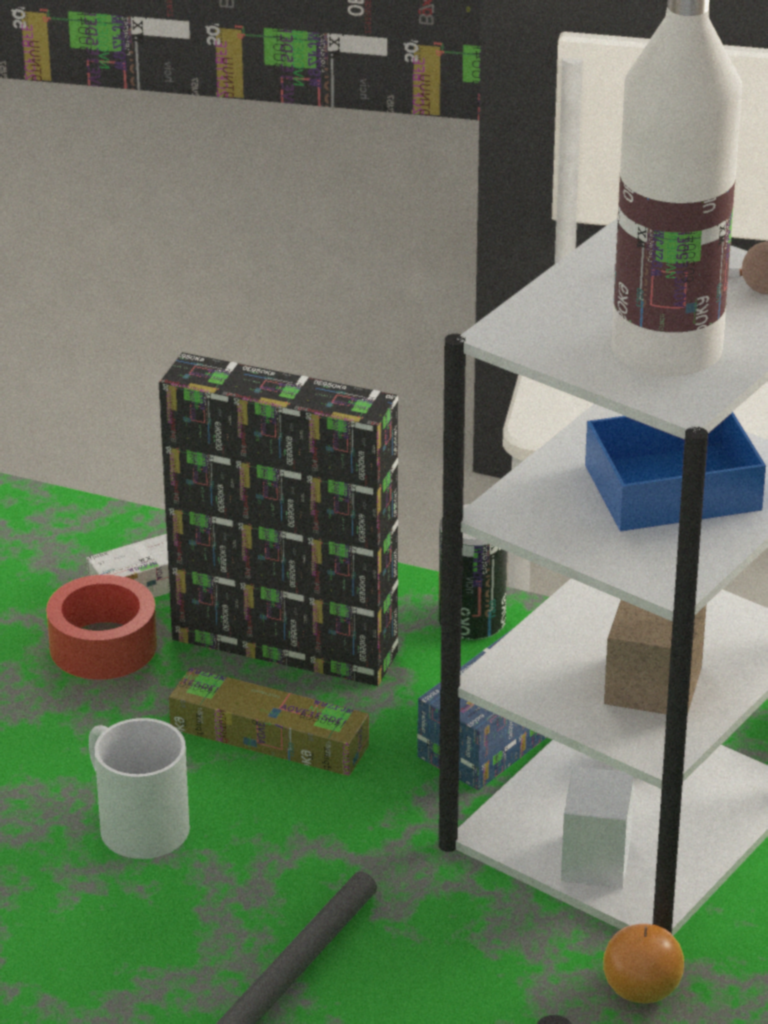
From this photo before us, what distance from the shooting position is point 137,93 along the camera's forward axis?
5791 millimetres

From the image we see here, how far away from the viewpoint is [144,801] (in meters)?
2.704

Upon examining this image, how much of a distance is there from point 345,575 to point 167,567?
0.800 ft

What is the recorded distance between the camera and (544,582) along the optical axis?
4541 mm

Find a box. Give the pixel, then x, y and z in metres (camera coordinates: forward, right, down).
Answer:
(269, 721), at (2.836, -0.106, 0.193)

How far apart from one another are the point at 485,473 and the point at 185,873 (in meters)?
2.095

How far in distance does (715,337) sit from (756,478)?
17.9 centimetres

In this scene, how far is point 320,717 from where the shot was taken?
111.84 inches

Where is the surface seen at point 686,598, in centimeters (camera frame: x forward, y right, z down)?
(241.7, 23.8, 6.8)

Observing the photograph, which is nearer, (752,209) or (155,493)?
(752,209)

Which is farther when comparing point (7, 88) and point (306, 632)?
point (7, 88)

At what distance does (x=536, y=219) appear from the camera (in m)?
4.468

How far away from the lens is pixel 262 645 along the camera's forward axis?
116.61 inches

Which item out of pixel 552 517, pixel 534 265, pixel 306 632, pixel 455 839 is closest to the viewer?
pixel 552 517

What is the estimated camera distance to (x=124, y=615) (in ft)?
9.881

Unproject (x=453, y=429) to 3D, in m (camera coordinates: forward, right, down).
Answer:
(2.484, 0.056, -0.067)

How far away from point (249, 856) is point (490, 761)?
0.241m

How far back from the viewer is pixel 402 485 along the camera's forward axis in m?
4.745
